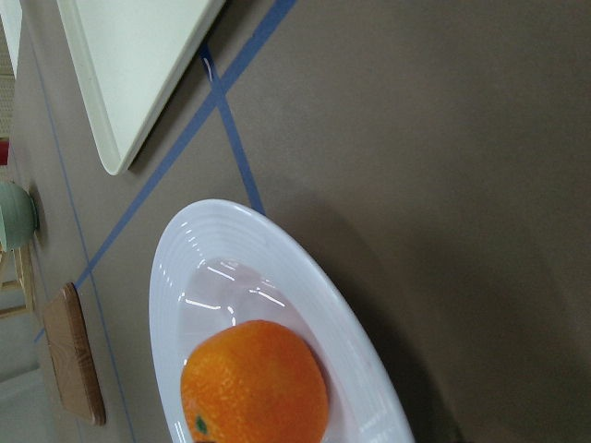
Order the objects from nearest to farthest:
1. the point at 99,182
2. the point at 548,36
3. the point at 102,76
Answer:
the point at 548,36, the point at 102,76, the point at 99,182

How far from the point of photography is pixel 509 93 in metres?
0.12

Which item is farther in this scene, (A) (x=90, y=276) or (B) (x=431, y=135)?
(A) (x=90, y=276)

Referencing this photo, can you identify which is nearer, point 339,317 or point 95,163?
point 339,317

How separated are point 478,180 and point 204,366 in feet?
0.44

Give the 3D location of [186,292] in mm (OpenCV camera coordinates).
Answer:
(-65, 43, 253)

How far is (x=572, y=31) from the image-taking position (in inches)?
4.34

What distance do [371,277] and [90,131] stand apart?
1.274 ft

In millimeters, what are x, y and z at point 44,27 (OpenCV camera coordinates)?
(-313, -240, 527)

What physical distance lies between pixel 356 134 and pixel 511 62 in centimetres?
6.3

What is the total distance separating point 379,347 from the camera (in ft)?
0.59

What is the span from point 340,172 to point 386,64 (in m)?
0.05

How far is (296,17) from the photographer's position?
0.19 meters

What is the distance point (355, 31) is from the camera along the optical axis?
0.16 meters

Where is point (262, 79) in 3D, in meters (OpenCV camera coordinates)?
(-0.017, -0.070, 0.212)

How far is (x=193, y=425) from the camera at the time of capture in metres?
0.19

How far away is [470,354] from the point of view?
0.488 ft

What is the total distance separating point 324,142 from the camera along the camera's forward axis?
0.611 ft

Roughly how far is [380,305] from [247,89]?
0.423 ft

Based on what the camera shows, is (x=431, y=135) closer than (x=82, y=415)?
Yes

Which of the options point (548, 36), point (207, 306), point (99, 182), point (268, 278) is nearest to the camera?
point (548, 36)

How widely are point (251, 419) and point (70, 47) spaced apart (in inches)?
15.79

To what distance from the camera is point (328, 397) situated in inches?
7.62
